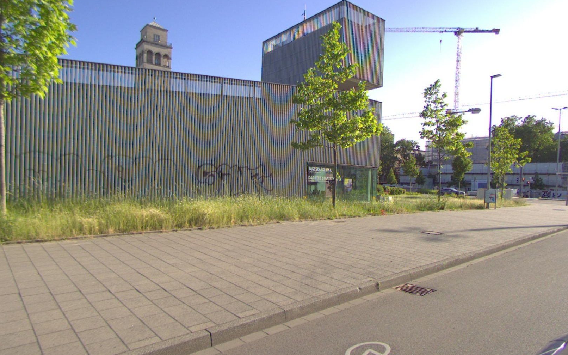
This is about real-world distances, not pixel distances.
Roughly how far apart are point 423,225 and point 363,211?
3594 mm

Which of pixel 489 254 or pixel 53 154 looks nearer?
pixel 489 254

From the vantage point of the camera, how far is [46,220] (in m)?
7.31

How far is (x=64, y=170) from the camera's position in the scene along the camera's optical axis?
45.1 ft

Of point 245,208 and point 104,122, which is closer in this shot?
point 245,208

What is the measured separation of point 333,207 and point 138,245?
899 centimetres

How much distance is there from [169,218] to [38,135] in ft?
27.2

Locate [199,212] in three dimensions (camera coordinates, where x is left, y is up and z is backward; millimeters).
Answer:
(2419, -968, -9793)

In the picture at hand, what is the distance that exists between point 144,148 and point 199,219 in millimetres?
7823

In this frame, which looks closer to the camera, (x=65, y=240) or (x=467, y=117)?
(x=65, y=240)

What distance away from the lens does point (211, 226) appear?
9.49 m

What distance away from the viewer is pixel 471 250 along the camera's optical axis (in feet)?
27.1

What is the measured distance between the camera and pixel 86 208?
8907mm

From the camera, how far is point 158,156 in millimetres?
16326

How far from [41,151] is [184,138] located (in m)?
6.11

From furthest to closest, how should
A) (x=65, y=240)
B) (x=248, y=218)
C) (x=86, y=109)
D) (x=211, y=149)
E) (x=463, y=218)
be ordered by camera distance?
(x=211, y=149) → (x=463, y=218) → (x=86, y=109) → (x=248, y=218) → (x=65, y=240)

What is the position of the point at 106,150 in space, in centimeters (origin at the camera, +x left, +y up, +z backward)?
(774, 114, -1478)

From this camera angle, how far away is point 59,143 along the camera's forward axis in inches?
536

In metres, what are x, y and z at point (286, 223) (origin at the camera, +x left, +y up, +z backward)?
(-0.08, -1.39, -10.98)

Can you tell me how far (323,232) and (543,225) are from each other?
1017cm

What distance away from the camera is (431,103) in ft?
76.5

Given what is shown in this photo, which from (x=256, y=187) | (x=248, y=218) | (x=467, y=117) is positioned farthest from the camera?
(x=467, y=117)

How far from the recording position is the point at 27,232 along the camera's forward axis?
6.84 metres
